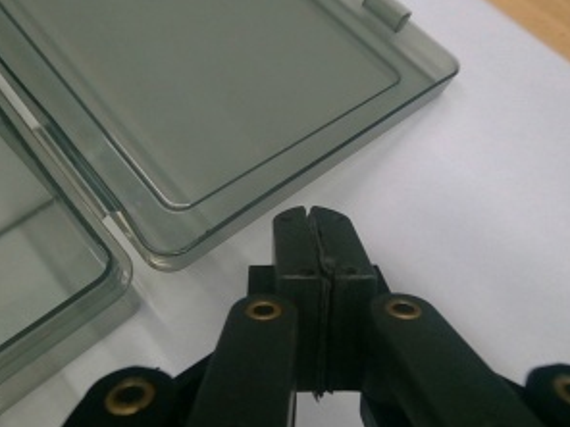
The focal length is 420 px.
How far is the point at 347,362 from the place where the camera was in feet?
0.266

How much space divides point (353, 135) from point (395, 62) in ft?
0.139

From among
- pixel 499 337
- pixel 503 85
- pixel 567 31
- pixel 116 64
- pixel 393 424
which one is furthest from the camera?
pixel 567 31

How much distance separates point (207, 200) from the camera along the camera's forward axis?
0.137 m

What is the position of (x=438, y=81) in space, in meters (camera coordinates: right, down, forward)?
(0.062, -0.053, 0.171)

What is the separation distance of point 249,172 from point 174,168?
0.025 m

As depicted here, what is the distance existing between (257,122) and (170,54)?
0.146 feet

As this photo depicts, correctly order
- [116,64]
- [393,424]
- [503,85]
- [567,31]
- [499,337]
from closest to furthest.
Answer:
[393,424]
[499,337]
[116,64]
[503,85]
[567,31]

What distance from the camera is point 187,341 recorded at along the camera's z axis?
0.120 meters

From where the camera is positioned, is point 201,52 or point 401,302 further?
point 201,52

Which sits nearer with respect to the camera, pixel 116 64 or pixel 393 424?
pixel 393 424

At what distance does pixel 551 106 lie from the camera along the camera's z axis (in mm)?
173

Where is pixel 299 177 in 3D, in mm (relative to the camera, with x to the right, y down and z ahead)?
(5, -12, 146)

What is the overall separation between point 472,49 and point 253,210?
4.82 inches

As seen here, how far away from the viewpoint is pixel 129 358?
11.5cm

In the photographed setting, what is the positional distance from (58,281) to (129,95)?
7.0cm

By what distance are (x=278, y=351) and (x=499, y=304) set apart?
0.102 meters

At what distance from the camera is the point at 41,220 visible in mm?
127

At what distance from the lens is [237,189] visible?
0.141m

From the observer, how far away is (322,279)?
3.13 inches

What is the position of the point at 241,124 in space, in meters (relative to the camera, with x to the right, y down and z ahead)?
(-0.016, -0.033, 0.152)

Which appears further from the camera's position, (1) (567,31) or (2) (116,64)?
(1) (567,31)

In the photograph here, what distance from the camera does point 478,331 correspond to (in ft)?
0.433
